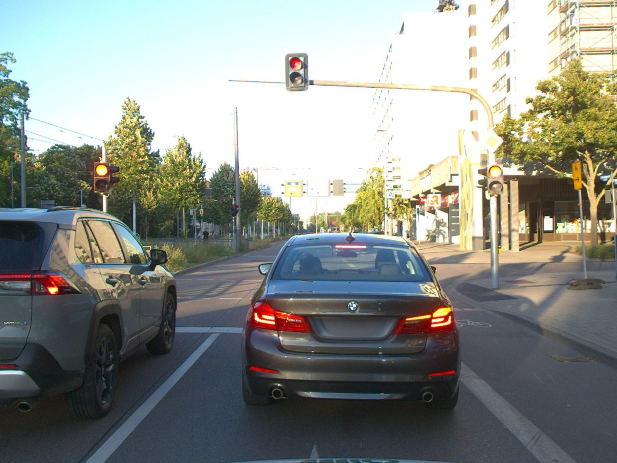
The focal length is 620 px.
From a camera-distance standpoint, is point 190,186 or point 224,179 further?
point 224,179

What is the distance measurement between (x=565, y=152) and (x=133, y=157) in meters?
21.8

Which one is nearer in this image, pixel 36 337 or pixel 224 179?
pixel 36 337

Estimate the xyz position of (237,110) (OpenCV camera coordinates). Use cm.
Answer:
(-511, -834, 4495)

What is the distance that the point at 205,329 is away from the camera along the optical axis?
9.63m

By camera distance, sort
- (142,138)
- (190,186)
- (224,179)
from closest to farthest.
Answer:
(142,138)
(190,186)
(224,179)

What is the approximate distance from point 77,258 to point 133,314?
1.25 meters

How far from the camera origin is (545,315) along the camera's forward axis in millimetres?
10497

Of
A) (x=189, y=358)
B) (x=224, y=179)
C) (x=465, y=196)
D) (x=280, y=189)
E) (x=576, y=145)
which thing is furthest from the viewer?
(x=280, y=189)

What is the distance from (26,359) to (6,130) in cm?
7267

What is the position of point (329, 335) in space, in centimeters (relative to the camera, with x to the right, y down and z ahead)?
(15, 73, 455)

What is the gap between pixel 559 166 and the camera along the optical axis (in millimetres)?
36282

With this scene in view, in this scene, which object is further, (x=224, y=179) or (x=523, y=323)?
(x=224, y=179)

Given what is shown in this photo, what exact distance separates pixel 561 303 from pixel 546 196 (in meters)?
38.1

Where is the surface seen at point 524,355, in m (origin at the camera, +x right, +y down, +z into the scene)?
(2.69, 1.48, 7.73)

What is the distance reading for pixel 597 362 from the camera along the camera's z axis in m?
7.45

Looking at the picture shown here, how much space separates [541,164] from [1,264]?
1410 inches

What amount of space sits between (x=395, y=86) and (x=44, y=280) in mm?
13530

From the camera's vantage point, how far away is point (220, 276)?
20.2 meters

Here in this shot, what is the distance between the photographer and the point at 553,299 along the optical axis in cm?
1299

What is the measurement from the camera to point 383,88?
16601mm

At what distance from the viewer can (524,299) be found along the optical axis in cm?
1333

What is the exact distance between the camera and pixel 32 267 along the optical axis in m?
4.35
